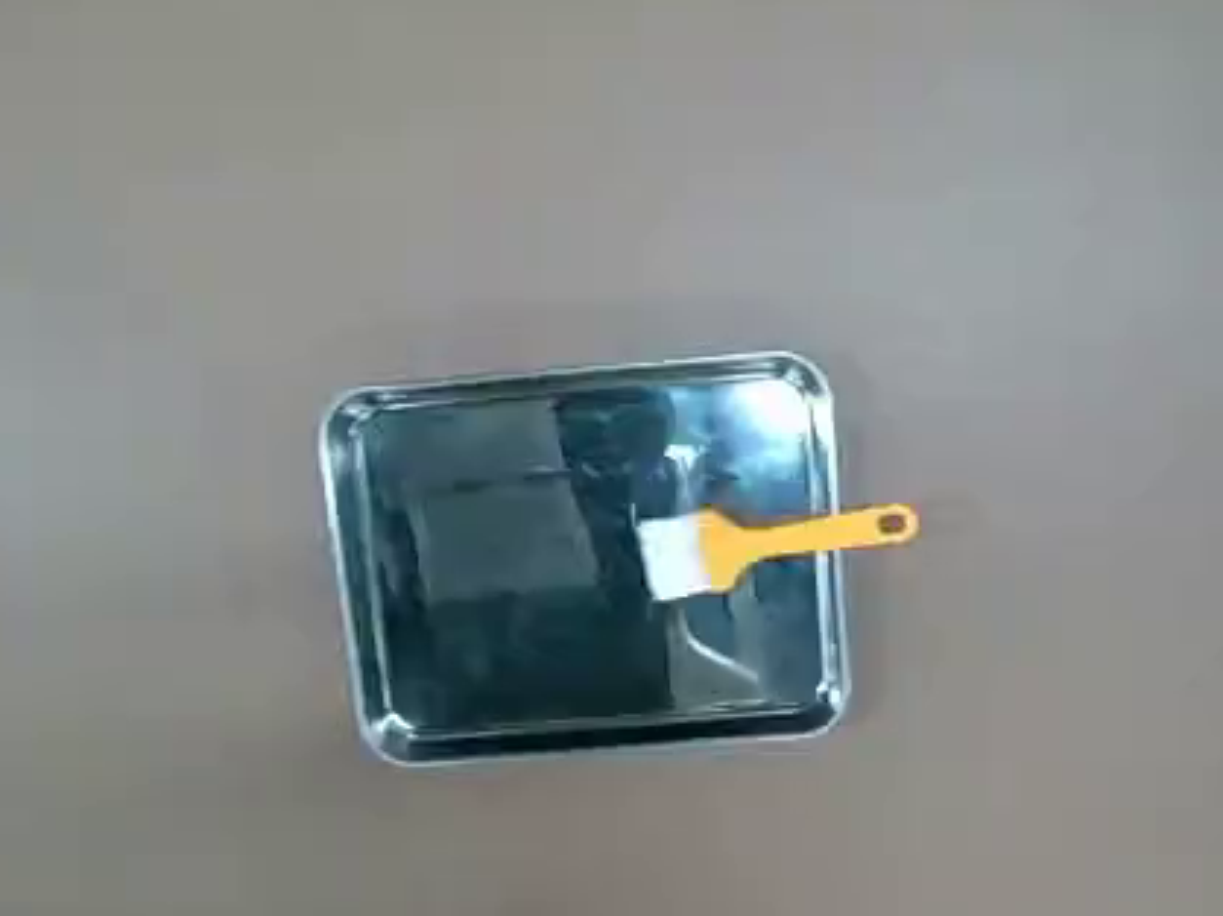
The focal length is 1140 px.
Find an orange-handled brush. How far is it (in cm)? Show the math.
Position in the image: (697, 551)
Edges: (645, 561), (917, 520)
Span in pixels = sqrt((917 - 645)^2 + (561 - 520)^2) = 275 px
Physical span: about 14.6 cm
Depth = focal length * physical span / span in pixels = 1140 * 14.6 / 275 = 60.5 cm
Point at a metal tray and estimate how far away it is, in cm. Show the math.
Position in the image: (490, 498)
Edges: (572, 370), (600, 744)
Span in pixels = sqrt((600 - 572)^2 + (744 - 370)^2) = 375 px
Physical span: about 20.3 cm
Depth = focal length * physical span / span in pixels = 1140 * 20.3 / 375 = 61.7 cm
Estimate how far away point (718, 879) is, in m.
0.64
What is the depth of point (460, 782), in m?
0.64
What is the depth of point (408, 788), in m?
0.64
